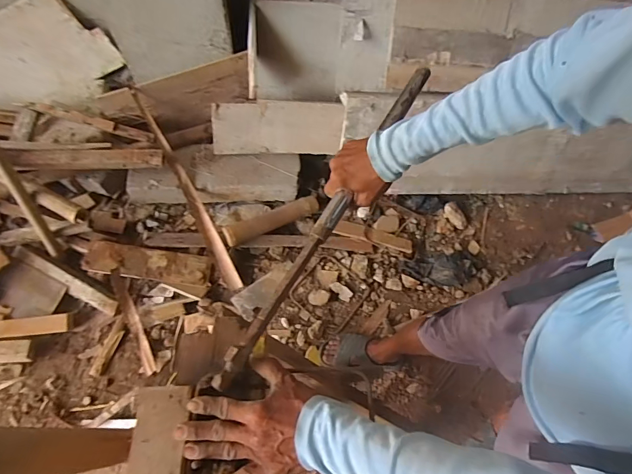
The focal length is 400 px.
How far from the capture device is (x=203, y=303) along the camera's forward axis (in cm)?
128.0

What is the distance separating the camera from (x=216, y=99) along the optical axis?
142.6cm

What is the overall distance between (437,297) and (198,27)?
1179mm

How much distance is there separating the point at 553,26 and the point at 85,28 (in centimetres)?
154.5

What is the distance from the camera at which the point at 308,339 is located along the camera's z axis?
1292mm

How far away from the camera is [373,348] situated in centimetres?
119.1

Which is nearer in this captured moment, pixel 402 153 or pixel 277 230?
pixel 402 153

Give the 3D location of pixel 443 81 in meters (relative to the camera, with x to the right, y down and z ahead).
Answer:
(0.417, -0.509, 1.299)

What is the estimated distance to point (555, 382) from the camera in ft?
1.604

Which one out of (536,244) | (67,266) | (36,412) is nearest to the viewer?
(36,412)

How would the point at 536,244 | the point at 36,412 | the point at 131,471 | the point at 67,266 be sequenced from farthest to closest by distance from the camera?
1. the point at 536,244
2. the point at 67,266
3. the point at 36,412
4. the point at 131,471

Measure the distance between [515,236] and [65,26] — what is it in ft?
5.808

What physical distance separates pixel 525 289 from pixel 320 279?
86.3 centimetres

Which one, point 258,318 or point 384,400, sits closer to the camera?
point 258,318

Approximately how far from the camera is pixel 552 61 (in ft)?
1.302

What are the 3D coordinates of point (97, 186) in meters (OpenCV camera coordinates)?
(-0.770, -0.177, 1.398)

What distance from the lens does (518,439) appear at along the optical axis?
657 mm

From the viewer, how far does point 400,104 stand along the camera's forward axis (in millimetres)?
611

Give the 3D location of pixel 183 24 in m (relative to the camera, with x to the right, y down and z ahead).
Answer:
(-0.410, -0.657, 1.226)

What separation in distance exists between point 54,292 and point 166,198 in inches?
17.97

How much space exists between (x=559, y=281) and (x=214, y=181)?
44.26 inches

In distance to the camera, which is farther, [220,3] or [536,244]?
[536,244]

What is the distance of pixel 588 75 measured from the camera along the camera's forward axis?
34.6 centimetres
